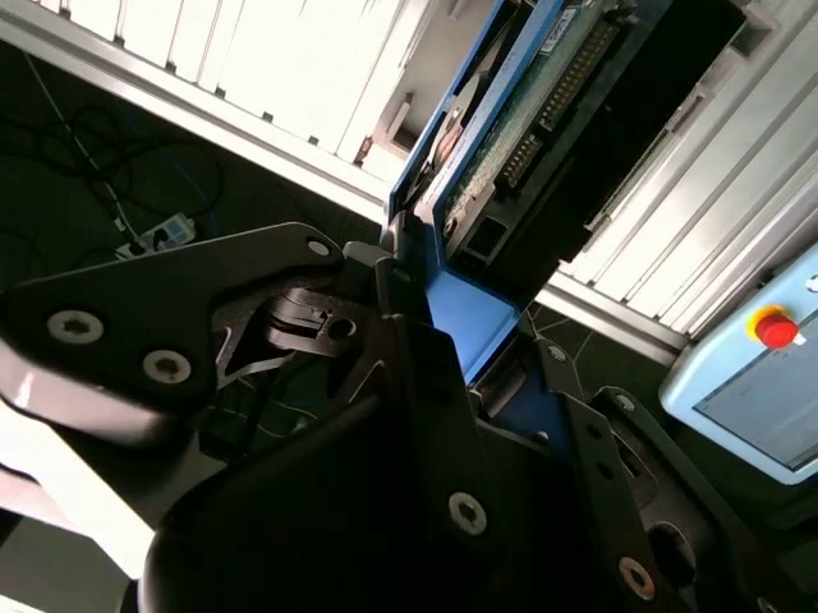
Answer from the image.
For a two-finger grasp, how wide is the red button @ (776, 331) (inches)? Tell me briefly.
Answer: The true width of the red button @ (776, 331) is 1.2 inches.
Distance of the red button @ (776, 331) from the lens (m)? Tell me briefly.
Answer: The red button @ (776, 331) sits 0.427 meters from the camera.
